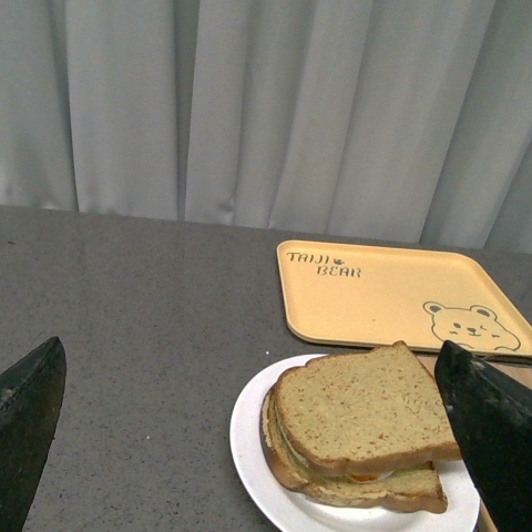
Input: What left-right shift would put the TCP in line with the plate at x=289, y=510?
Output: Around 51 mm to the right.
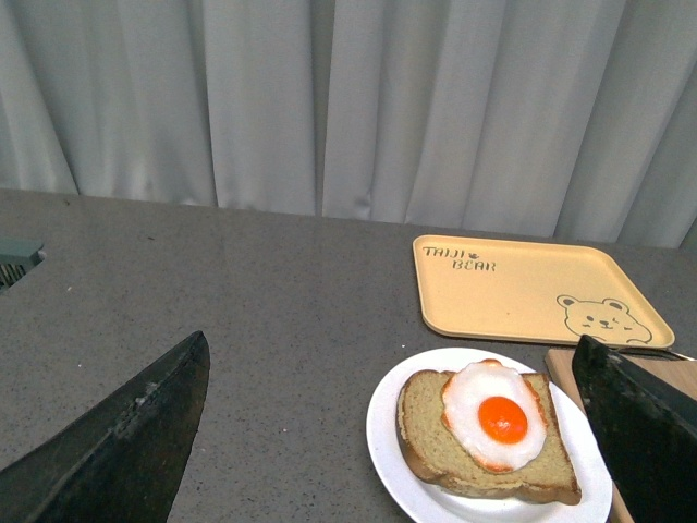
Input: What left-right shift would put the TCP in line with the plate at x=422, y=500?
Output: Around 45 mm to the right.
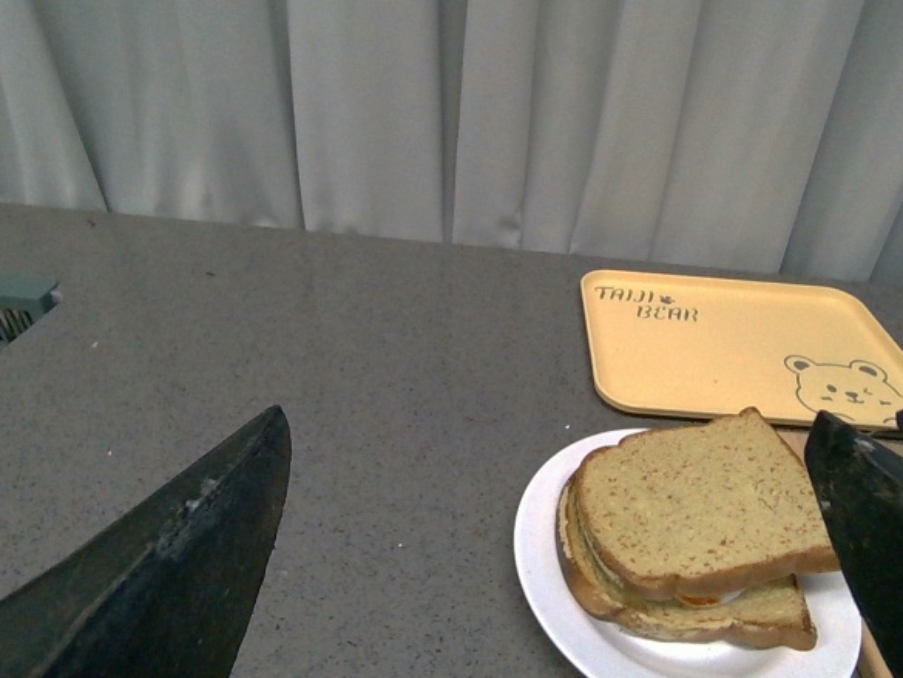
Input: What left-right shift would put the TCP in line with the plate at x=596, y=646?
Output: Around 48 mm to the right.
